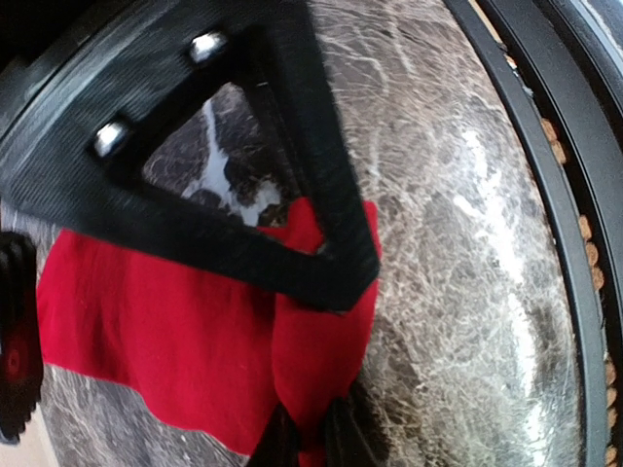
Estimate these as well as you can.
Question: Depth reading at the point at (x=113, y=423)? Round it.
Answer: 13 cm

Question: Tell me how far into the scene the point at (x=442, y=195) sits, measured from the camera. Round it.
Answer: 10 cm

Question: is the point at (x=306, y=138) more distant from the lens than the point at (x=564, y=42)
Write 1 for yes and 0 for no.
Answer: 0

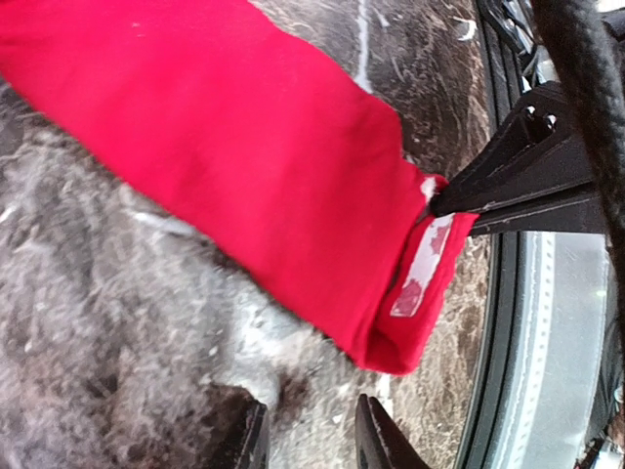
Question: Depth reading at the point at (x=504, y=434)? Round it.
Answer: 18 cm

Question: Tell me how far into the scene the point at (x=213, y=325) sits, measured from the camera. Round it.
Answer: 9 cm

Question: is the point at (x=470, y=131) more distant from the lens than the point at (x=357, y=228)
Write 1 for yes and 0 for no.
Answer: 1

